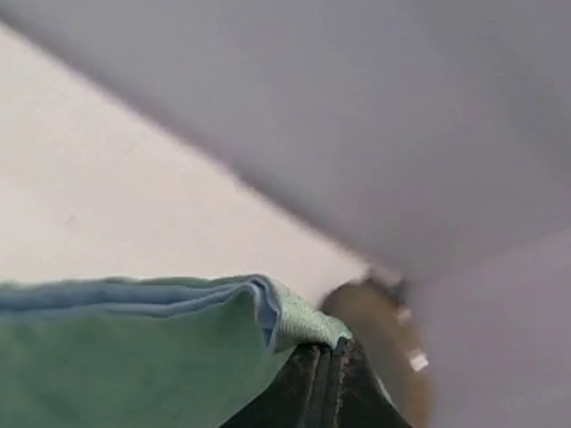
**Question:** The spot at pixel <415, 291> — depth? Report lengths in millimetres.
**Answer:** 1137

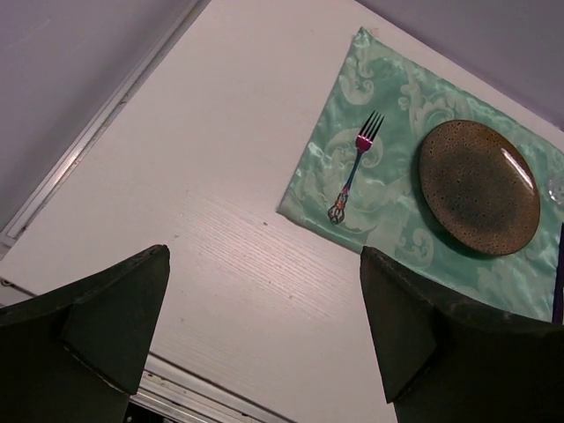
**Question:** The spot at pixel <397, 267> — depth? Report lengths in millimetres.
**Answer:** 115

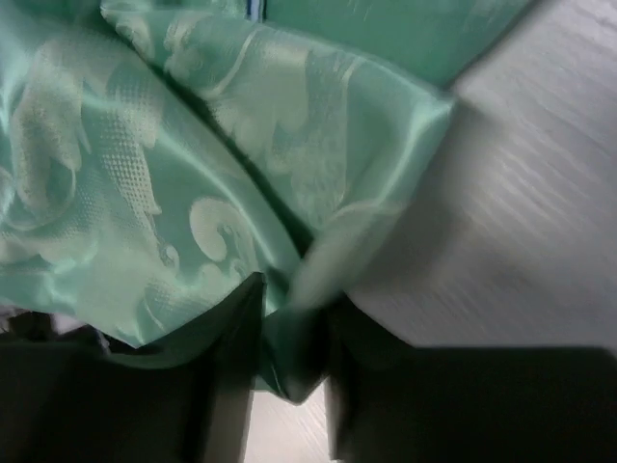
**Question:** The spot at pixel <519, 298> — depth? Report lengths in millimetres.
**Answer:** 114

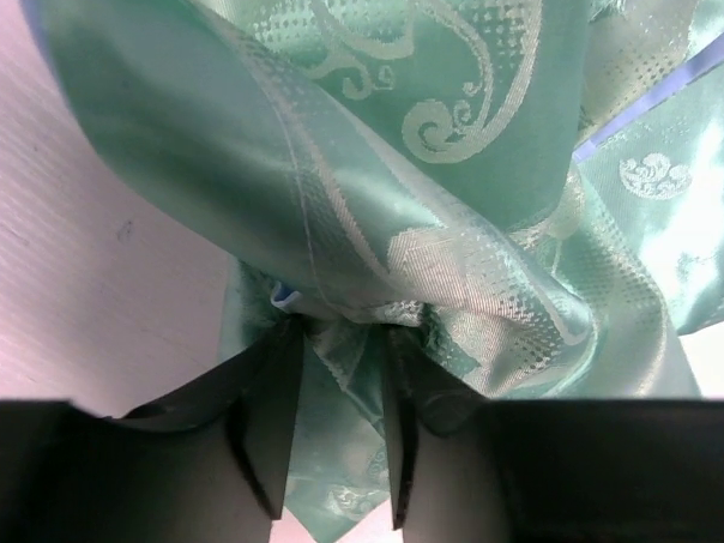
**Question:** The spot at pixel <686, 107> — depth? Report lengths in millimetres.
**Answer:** 164

